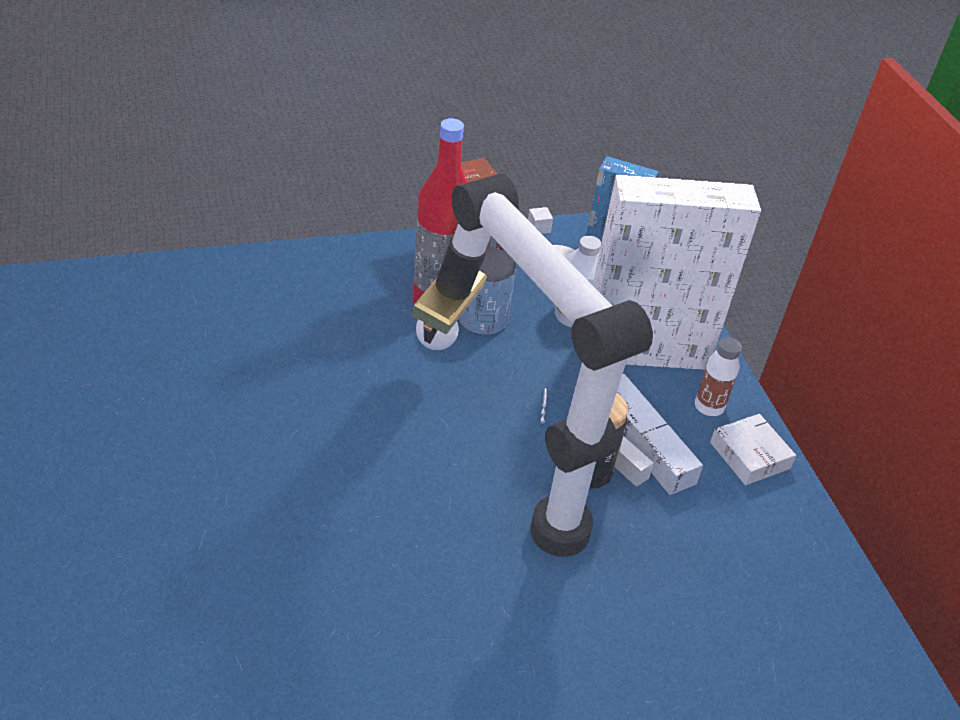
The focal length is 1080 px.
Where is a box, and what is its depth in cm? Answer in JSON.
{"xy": [752, 449], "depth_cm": 141.9}
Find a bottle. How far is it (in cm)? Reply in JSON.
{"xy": [719, 377], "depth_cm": 144.6}
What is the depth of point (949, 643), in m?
1.77
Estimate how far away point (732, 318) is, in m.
3.02
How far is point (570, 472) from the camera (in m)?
1.22
